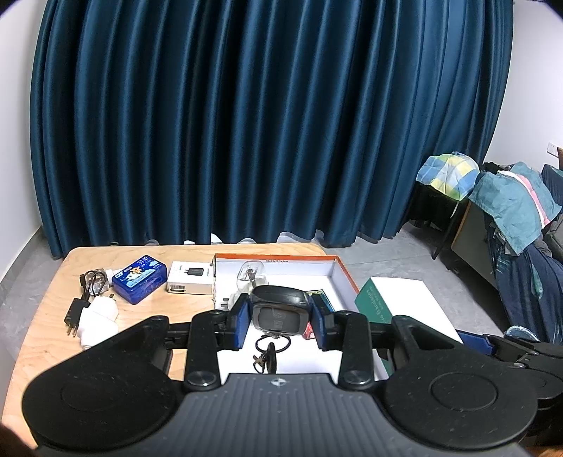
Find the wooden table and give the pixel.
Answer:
(49, 302)

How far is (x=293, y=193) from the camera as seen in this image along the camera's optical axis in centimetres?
115.6

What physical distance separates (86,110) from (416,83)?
1.357 m

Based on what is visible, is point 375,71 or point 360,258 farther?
point 360,258

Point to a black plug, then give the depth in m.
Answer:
(74, 316), 0.274 m

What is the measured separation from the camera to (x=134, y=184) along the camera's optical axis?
2.873 ft

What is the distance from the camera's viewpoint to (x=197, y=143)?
0.879 metres

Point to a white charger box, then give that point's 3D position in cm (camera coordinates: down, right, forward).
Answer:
(192,278), at (5.7, -12.4, 38.7)

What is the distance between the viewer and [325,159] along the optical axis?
1.068 meters

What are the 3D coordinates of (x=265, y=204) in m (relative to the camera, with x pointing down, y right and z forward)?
(-0.154, -0.030, 1.092)

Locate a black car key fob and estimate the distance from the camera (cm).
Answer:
(280, 309), 12.6 cm

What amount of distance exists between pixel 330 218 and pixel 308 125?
44.8cm

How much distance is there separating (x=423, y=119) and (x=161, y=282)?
135.1cm

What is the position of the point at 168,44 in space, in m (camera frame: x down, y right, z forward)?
(-0.660, -0.349, 0.640)

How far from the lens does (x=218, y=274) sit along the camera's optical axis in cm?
43.0

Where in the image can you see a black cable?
[92, 281]

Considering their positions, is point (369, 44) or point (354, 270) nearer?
point (369, 44)

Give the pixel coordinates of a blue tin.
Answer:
(140,280)

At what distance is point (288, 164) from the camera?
3.484 feet

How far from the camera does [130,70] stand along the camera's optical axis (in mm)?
627

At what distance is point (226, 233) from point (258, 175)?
0.291 metres

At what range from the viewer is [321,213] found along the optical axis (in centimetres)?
125.7
